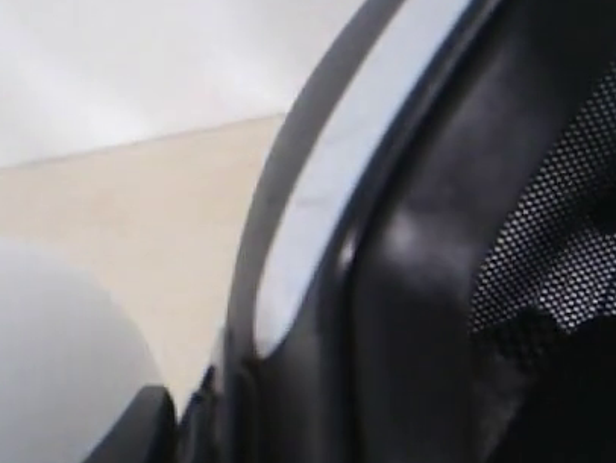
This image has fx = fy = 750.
which nearer the surface at column 521, row 96 vs the surface at column 131, row 295 = The surface at column 521, row 96.
the surface at column 158, row 187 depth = 75.2cm.
depth to the surface at column 348, row 292 = 8.6cm.
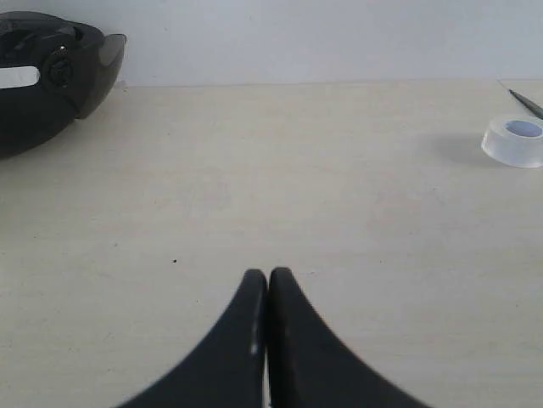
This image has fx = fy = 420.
which nearer the surface at column 482, row 63 vs the table at column 339, row 195 = The table at column 339, row 195.
the surface at column 114, row 166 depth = 48.5cm.
depth to the surface at column 31, row 338 = 30.2cm.
